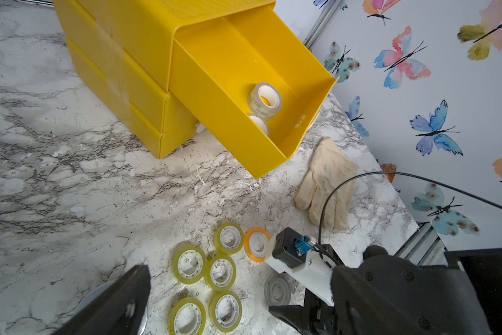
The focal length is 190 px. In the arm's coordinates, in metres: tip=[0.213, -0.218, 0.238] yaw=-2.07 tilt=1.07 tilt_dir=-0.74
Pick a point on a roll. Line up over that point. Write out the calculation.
Roll: at (265, 111)
Spot straight below the gripper: (174, 286)
Offset right in the image ≈ 0.061 m
Offset up in the image ≈ 0.184 m
Image right, in the arm's axes = (cos(yaw), sin(yaw)) = (cos(-2.07), sin(-2.07)) = (-0.479, -0.878)
Image up, in the arm's axes = (-sin(yaw), cos(yaw)) = (0.878, -0.479)
Move = offset right × image right + offset up × image up = 0.061 × (-0.479, -0.878) + 0.184 × (0.878, -0.479) = (0.132, -0.142) m
Goal = tip + move = (0.213, -0.218) + (0.132, -0.142) = (0.345, -0.360) m
Distance to move = √(0.132² + (-0.142)²) = 0.194 m
Lined up to begin with (within 0.02 m)? 0.194 ≥ 0.02, so no
